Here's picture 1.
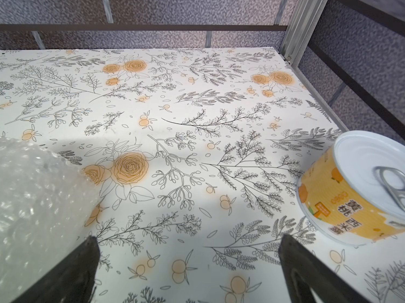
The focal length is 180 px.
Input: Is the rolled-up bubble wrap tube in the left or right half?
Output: Left.
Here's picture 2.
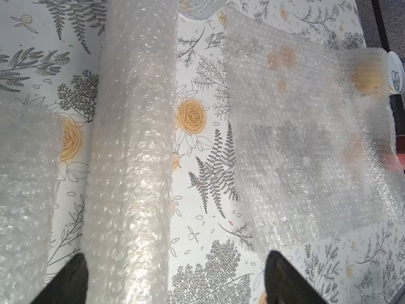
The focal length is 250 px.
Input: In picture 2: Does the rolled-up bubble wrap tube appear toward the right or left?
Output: Left.
